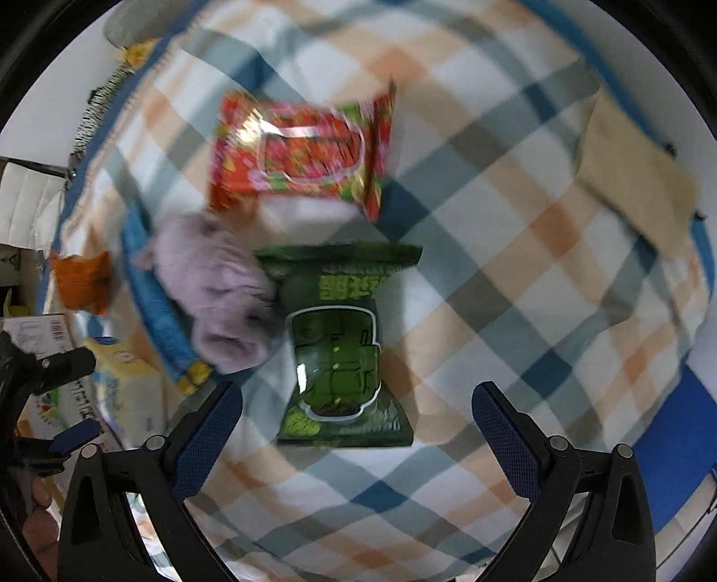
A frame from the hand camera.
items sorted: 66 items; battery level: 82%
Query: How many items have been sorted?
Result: 66 items have been sorted.
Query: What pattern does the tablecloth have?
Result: A checked plaid pattern
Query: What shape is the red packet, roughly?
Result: Roughly rectangular
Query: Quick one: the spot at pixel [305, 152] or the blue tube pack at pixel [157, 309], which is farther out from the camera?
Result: The blue tube pack
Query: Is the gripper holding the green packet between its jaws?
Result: No, it isn't
